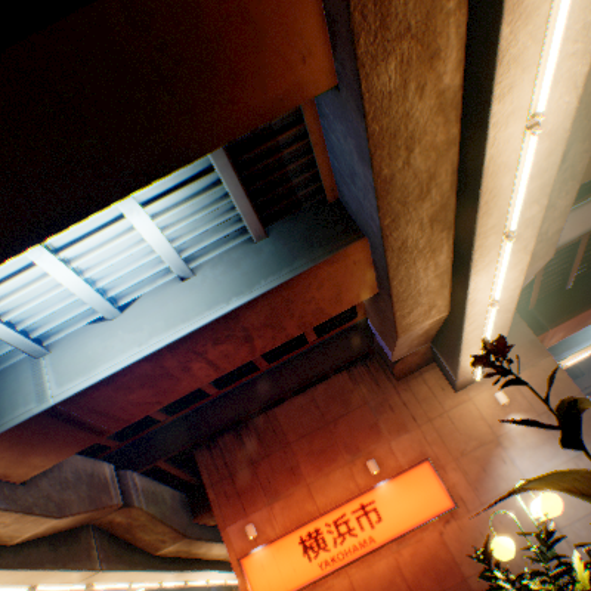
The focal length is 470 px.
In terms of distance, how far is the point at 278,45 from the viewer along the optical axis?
6.26m

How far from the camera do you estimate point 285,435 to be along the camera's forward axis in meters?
15.8

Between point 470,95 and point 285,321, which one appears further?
point 285,321

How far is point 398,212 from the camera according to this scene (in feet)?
26.7

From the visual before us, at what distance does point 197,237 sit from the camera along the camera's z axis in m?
10.1

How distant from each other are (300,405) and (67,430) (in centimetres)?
793

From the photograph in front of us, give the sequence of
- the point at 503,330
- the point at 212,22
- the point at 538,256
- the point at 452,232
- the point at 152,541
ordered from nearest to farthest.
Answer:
the point at 212,22
the point at 452,232
the point at 538,256
the point at 503,330
the point at 152,541

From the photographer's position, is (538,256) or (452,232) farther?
(538,256)

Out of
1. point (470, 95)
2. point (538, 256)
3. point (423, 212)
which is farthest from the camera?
point (538, 256)

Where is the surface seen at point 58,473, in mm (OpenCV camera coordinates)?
(-6374, 4853, 12480)

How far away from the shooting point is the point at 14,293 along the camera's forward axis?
920cm

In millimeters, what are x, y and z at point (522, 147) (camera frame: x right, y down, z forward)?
(3329, -2111, 7133)

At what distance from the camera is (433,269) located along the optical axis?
32.7 feet

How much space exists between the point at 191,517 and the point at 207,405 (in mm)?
5195

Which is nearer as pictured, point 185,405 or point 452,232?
point 452,232

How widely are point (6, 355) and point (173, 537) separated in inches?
407

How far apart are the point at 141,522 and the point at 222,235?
11364 millimetres

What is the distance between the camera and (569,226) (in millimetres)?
17317

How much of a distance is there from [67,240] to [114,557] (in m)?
11.5

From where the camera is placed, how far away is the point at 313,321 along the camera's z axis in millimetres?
11165

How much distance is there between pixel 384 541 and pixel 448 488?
8.27 feet

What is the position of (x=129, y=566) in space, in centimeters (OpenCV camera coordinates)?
(-569, 933, 1532)

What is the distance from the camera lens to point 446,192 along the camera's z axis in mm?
8278
